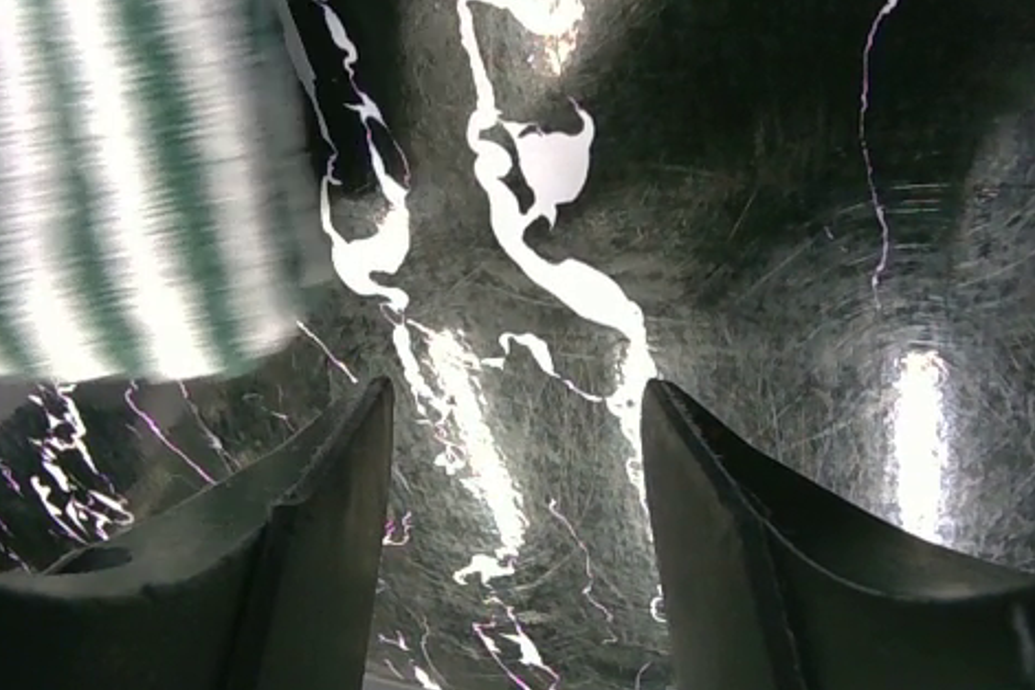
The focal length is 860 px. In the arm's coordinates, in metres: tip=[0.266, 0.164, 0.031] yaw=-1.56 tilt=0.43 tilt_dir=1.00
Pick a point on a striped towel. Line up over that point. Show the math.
Striped towel: pixel (64, 192)
Where the gripper would land: (560, 319)
Offset right in the picture ≈ -0.078 m
Offset up in the picture ≈ 0.032 m
Picture right, in the arm's axes = (cos(yaw), sin(yaw)) = (cos(-1.56), sin(-1.56)) = (0.011, -1.000)
Picture up, in the arm's axes = (-sin(yaw), cos(yaw)) = (1.000, 0.011)
Move = offset right × picture right + offset up × picture up = -0.078 × (0.011, -1.000) + 0.032 × (1.000, 0.011) = (0.031, 0.078) m
Target = tip + move = (0.266, 0.164) + (0.031, 0.078) = (0.297, 0.242) m
Distance to move = √(0.031² + 0.078²) = 0.084 m
Lined up before moving (within 0.02 m)? 0.084 ≥ 0.02, so no
